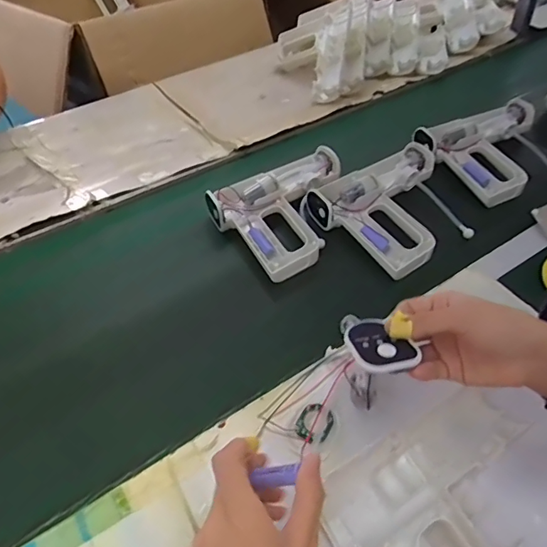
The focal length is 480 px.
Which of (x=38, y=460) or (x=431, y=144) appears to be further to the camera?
(x=431, y=144)

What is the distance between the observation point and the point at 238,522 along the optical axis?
11.51 inches

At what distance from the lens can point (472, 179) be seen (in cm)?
74.2

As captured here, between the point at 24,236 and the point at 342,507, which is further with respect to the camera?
the point at 24,236

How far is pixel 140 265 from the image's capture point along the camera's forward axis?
0.708m

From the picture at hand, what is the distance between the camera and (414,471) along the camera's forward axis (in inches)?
17.08

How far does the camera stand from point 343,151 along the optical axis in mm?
917

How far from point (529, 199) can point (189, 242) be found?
0.505 meters

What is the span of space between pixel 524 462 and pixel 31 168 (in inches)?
33.29

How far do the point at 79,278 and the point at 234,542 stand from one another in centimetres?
51.5

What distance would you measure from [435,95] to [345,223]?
1.751ft

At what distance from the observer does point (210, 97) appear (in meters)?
1.018

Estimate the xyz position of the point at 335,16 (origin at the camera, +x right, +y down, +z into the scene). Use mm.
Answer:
(134, -553, 1037)

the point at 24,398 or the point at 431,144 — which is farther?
the point at 431,144

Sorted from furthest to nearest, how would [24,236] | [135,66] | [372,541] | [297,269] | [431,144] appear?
1. [135,66]
2. [431,144]
3. [24,236]
4. [297,269]
5. [372,541]

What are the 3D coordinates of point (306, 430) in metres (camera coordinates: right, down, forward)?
(0.032, 0.150, 0.462)

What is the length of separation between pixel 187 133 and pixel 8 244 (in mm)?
385

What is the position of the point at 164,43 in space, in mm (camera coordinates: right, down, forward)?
(-295, -620, 1299)

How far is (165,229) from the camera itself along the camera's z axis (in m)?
0.716

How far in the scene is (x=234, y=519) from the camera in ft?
0.962

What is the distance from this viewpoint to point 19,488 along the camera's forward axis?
0.649m

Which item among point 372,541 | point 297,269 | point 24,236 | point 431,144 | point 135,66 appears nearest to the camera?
point 372,541

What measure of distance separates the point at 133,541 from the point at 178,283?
0.363 metres
